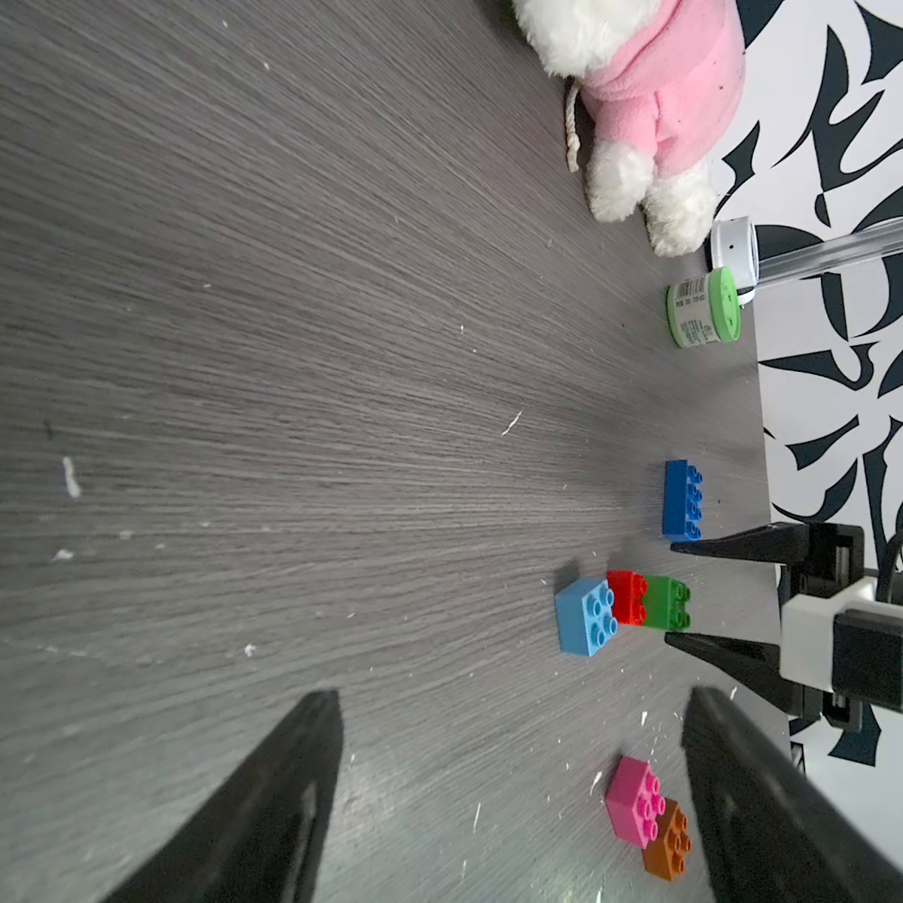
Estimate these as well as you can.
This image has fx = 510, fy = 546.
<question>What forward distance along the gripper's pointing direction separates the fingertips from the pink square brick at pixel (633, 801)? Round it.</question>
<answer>About 12 centimeters.</answer>
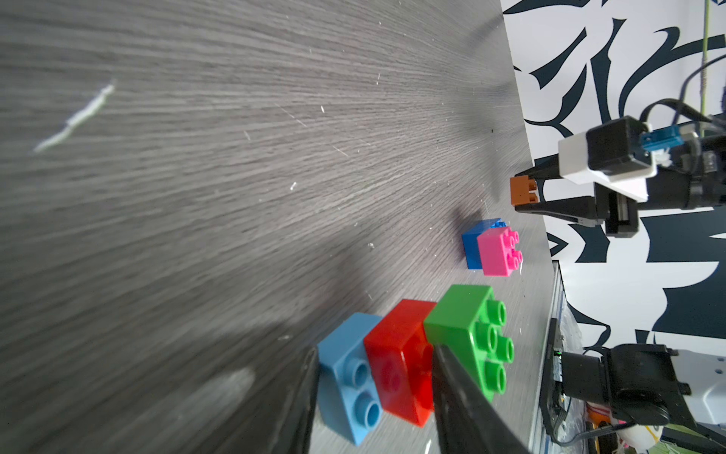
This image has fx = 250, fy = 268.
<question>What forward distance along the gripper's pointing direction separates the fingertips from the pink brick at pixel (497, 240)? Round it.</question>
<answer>About 10 centimeters.</answer>
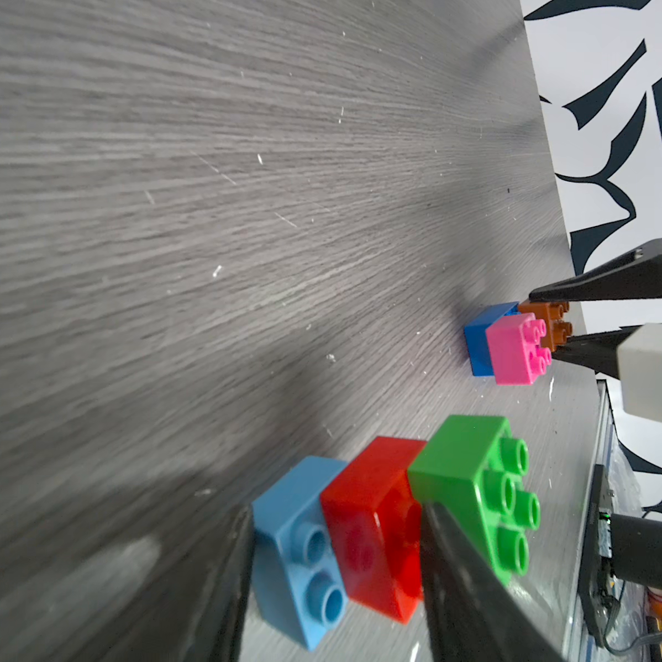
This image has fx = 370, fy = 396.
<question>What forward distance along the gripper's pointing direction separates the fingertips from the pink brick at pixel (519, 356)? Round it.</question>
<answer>About 11 centimeters.</answer>
